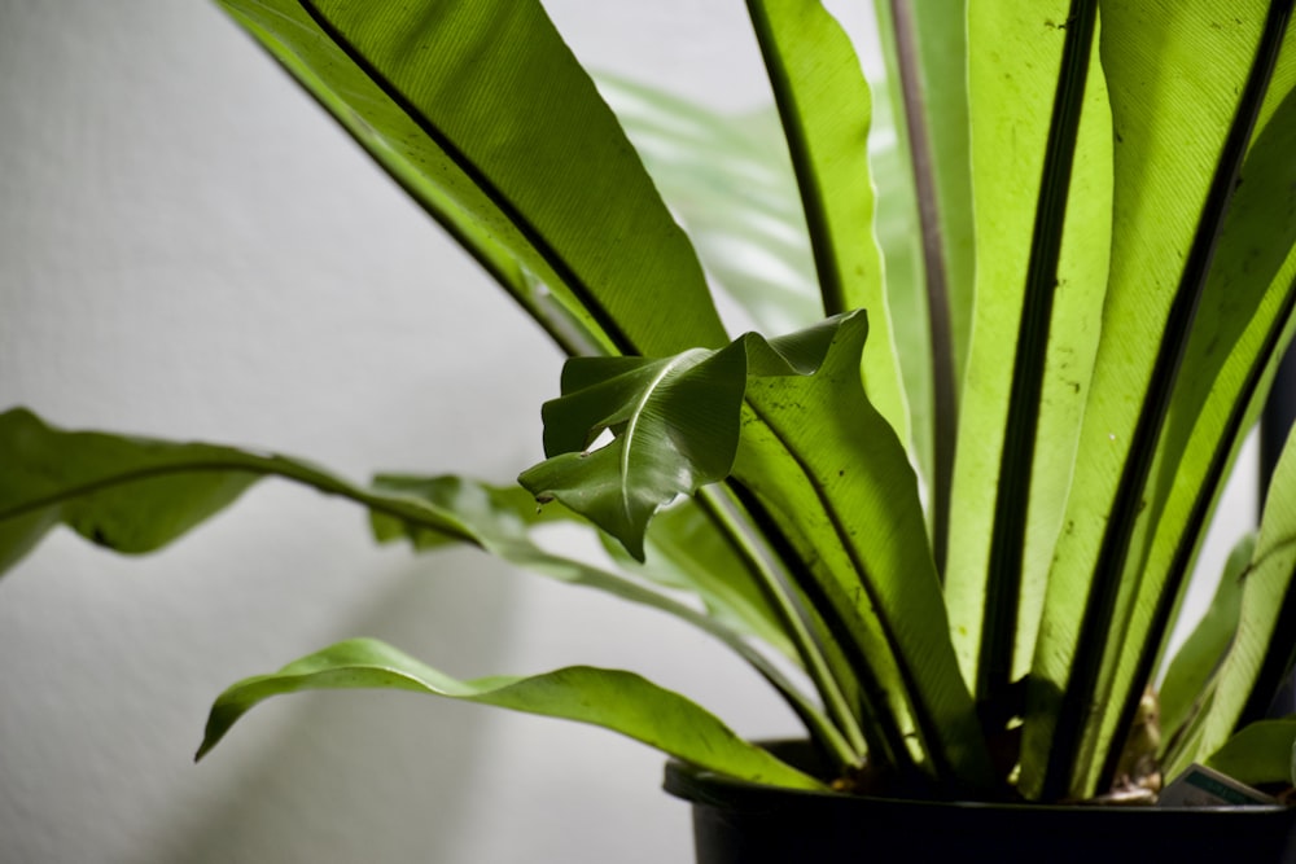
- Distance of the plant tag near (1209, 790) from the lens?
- around 54.2 cm
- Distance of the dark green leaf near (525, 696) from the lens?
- around 55.3 cm
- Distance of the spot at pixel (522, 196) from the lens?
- around 53.8 cm
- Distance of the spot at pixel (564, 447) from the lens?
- around 41.8 cm
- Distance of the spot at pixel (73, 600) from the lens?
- around 82.3 cm
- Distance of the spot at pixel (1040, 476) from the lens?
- around 60.7 cm
